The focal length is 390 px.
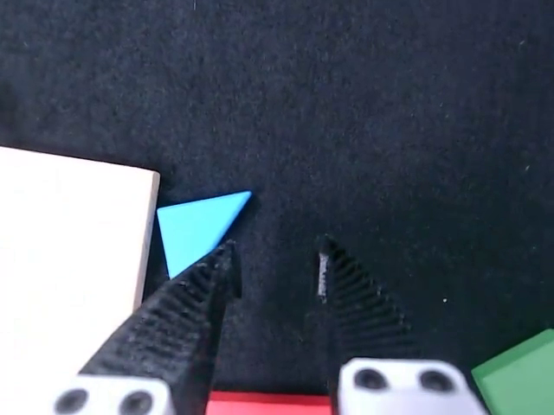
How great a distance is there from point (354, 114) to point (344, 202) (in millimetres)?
35

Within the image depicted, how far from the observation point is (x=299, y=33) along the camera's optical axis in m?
0.153

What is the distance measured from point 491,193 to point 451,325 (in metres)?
0.053

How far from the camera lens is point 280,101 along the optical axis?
0.501 feet

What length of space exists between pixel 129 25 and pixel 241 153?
0.066 m

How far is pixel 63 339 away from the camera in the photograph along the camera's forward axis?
0.484ft

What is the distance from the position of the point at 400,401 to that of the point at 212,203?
0.296ft

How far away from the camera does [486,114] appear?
0.505 ft

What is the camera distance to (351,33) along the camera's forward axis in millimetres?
153

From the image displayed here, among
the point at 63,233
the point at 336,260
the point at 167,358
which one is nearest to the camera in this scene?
the point at 167,358

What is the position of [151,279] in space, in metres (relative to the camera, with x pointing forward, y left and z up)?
(0.151, 0.046, -0.030)

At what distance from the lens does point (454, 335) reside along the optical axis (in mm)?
152

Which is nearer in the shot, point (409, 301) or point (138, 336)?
point (138, 336)

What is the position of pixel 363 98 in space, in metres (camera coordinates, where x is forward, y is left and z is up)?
(0.153, -0.035, 0.040)

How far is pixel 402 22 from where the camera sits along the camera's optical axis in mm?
154

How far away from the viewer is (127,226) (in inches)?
5.70

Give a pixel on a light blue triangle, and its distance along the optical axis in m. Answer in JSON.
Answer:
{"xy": [200, 226], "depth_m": 0.142}

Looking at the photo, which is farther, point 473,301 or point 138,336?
point 473,301
